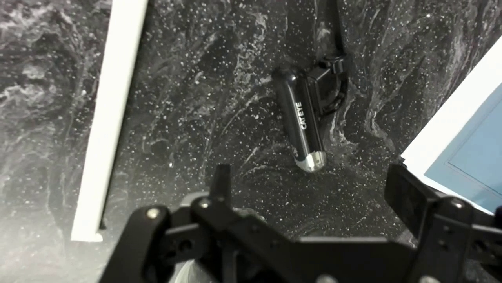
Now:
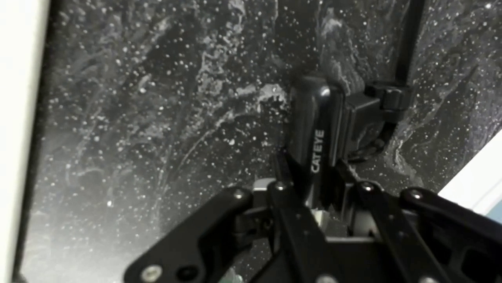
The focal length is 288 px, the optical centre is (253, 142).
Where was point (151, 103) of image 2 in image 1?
[203, 91]
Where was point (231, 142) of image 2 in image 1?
[256, 117]
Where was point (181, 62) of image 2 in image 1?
[223, 62]
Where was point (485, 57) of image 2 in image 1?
[429, 50]
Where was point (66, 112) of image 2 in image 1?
[145, 99]
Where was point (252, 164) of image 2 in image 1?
[271, 132]
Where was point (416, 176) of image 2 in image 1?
[387, 138]
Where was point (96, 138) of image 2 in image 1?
[164, 117]
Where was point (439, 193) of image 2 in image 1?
[405, 150]
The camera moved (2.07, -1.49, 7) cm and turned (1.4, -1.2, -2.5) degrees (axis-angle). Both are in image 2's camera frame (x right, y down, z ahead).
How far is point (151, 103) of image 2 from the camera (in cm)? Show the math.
Match in image 1: (203, 91)
Lens distortion: small
Corrected for the turn = (203, 91) rotated by (-1.4, 1.2, 2.5) degrees = (211, 96)
Parallax in x = 211 − 151 = 60 px
Pixels from centre = 211 − 253 = -42 px
Depth = (focal length × move right − pixels from centre × move ahead) / parallax = (288 × 2.07 − (-42) × 7) / 60 = (596.16 − (-294)) / 60 = 890.16 / 60 = 14.8 cm
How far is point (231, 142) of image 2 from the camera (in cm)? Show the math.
Match in image 1: (256, 117)
Lens distortion: small
Corrected for the turn = (256, 117) rotated by (-1.4, 1.2, 2.5) degrees = (263, 124)
Parallax in x = 263 − 231 = 32 px
Pixels from centre = 263 − 253 = 10 px
Depth = (focal length × move right − pixels from centre × move ahead) / parallax = (288 × 2.07 − 10 × 7) / 32 = (596.16 − 70) / 32 = 526.16 / 32 = 16.4 cm
